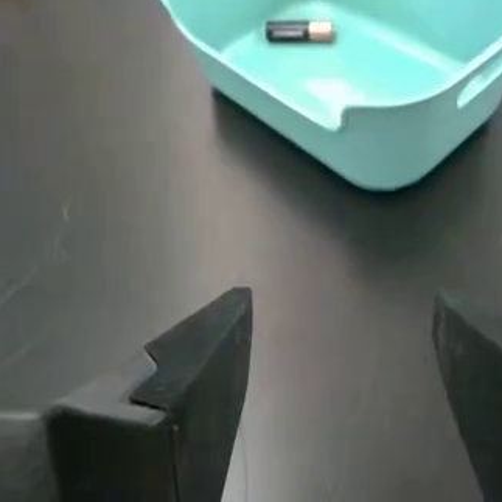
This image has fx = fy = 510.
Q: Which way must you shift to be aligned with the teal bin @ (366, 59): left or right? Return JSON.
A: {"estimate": "right"}
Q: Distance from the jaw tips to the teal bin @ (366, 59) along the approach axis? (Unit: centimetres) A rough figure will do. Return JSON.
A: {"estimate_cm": 31}
